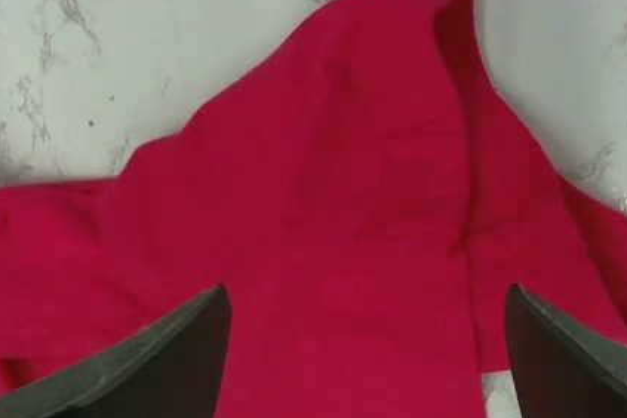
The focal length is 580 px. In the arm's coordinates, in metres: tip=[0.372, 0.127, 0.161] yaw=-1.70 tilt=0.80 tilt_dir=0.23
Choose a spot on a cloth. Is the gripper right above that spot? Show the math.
Cloth: at (366, 196)
Going straight down, the gripper lands at: (458, 237)
Gap right in the picture: about -0.039 m
Gap up in the picture: about 0.018 m
Picture right, in the arm's axes = (cos(yaw), sin(yaw)) = (cos(-1.70), sin(-1.70)) = (-0.129, -0.992)
Picture up, in the arm's axes = (-sin(yaw), cos(yaw)) = (0.992, -0.129)
Move = gap right * picture right + gap up * picture up = -0.039 * (-0.129, -0.992) + 0.018 * (0.992, -0.129) = (0.023, 0.036) m
New position = tip + move = (0.372, 0.127) + (0.023, 0.036) = (0.395, 0.163) m
Length of the move = sqrt(0.023^2 + 0.036^2) = 0.043 m
Lined up (within 0.02 m)? 0.043 >= 0.02, so no
